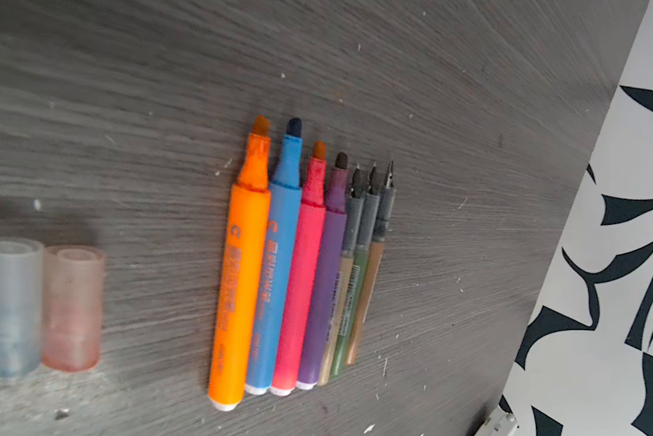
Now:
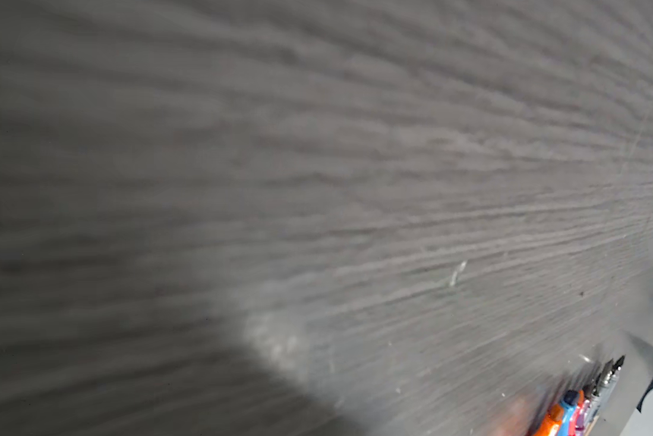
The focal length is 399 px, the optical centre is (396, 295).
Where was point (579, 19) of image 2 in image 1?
out of view
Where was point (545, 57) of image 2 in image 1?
out of view
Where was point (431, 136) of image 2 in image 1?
out of view
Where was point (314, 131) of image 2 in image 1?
out of view
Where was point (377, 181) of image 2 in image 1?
out of view
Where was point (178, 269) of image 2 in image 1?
out of view
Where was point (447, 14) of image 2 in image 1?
out of view
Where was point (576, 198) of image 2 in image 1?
out of view
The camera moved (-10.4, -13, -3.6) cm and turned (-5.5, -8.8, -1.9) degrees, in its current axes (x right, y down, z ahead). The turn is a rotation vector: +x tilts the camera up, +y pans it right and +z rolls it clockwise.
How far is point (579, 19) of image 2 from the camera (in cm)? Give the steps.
In image 1: out of view, so can't triangulate
Depth by eye ≈ 7.8 cm
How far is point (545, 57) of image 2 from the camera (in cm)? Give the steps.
In image 1: out of view, so can't triangulate
Depth by eye ≈ 7.5 cm
